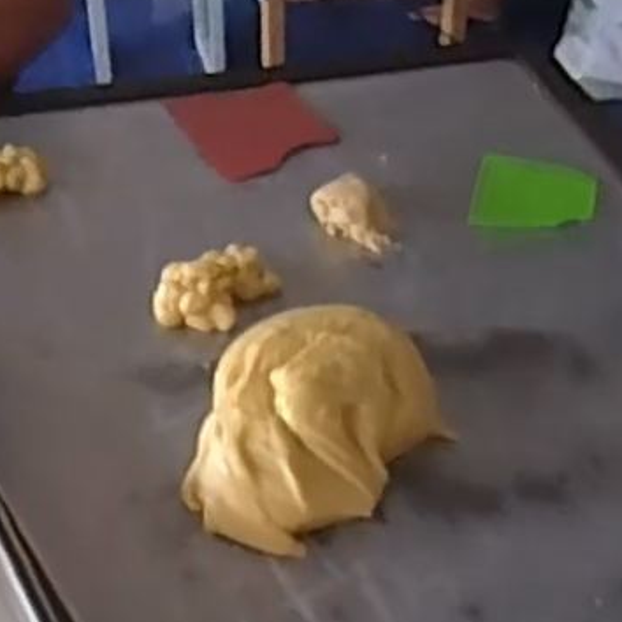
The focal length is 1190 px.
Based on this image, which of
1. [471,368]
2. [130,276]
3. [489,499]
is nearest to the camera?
[489,499]

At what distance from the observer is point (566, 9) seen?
111.72 inches

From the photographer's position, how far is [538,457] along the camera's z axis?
872 mm

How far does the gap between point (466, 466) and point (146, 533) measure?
0.234 metres

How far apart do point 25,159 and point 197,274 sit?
0.283m

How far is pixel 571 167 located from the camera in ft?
3.867

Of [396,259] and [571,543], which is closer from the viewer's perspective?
[571,543]

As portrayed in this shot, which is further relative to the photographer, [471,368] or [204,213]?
[204,213]

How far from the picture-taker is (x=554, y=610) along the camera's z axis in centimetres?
76.5

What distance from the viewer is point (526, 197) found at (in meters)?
1.143

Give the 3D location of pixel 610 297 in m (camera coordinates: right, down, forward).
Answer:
(0.248, -0.011, 1.030)

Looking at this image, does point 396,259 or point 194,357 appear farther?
point 396,259

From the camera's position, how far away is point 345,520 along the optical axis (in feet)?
2.669

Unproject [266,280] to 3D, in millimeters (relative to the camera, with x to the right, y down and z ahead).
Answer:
(-39, -26, 1025)

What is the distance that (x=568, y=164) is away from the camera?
118.5 centimetres

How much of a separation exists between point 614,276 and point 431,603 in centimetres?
40.5

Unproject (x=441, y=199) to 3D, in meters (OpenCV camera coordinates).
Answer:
(0.121, -0.104, 1.134)

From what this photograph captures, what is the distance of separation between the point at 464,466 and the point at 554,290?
23.2 centimetres

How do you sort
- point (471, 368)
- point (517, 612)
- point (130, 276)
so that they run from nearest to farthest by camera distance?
point (517, 612)
point (471, 368)
point (130, 276)

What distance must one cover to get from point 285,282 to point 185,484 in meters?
0.282

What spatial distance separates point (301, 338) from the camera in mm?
897

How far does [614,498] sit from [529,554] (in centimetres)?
8.1

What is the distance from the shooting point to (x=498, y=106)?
1.257 meters
